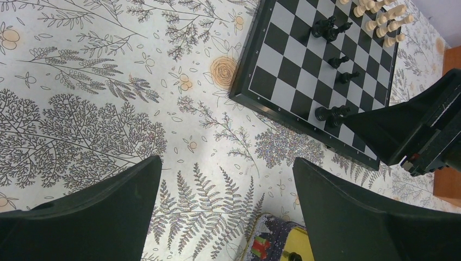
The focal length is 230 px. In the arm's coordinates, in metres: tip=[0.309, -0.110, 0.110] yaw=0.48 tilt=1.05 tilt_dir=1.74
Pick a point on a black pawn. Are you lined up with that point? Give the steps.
Black pawn: at (344, 78)
Spot straight below the gripper: (181, 159)
Error right in the picture ~ 0.233 m
Error up in the picture ~ 0.116 m
Picture right, in the arm's axes = (cos(yaw), sin(yaw)) = (cos(0.48), sin(0.48)) = (0.887, 0.462)
Picture up, in the arm's axes = (-sin(yaw), cos(yaw)) = (-0.462, 0.887)
Move = error right * picture right + error up * picture up = 0.233 * (0.887, 0.462) + 0.116 * (-0.462, 0.887) = (0.153, 0.211) m
Target = tip + move = (0.309, -0.110) + (0.153, 0.211) = (0.462, 0.101) m
Distance to move = sqrt(0.153**2 + 0.211**2) = 0.261 m
Lined up (within 0.02 m)? 0.261 >= 0.02, so no
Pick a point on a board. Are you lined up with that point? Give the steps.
Board: at (287, 84)
Spot straight below the gripper: (181, 159)
Error right in the picture ~ 0.127 m
Error up in the picture ~ 0.093 m
Picture right, in the arm's axes = (cos(yaw), sin(yaw)) = (cos(0.48), sin(0.48)) = (0.887, 0.462)
Picture up, in the arm's axes = (-sin(yaw), cos(yaw)) = (-0.462, 0.887)
Move = error right * picture right + error up * picture up = 0.127 * (0.887, 0.462) + 0.093 * (-0.462, 0.887) = (0.070, 0.141) m
Target = tip + move = (0.309, -0.110) + (0.070, 0.141) = (0.379, 0.031) m
Distance to move = sqrt(0.070**2 + 0.141**2) = 0.157 m
Lined up (within 0.02 m)? 0.157 >= 0.02, so no
